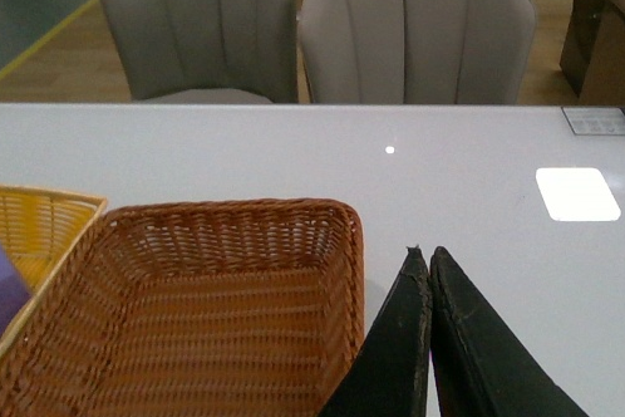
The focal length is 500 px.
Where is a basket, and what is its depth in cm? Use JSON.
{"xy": [196, 323], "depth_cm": 42.1}
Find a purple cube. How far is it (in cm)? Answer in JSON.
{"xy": [6, 292], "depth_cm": 39.4}
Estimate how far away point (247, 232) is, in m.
0.45
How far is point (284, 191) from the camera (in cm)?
59.1
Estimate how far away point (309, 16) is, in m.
0.89
